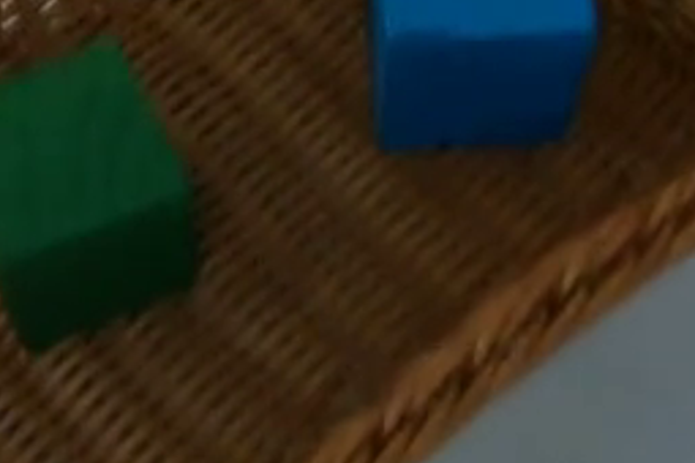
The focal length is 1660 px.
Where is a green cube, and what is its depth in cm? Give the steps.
Location: (72, 178)
Endpoints: (28, 69), (125, 315)
Span in the image = √((125 - 28)² + (315 - 69)²) = 264 px
Physical span ≈ 6.7 cm
Depth = focal length × physical span / span in the image = 1660 × 6.7 / 264 = 42.1 cm
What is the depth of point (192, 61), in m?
0.461
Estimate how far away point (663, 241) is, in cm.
37.1
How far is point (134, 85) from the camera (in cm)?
39.7
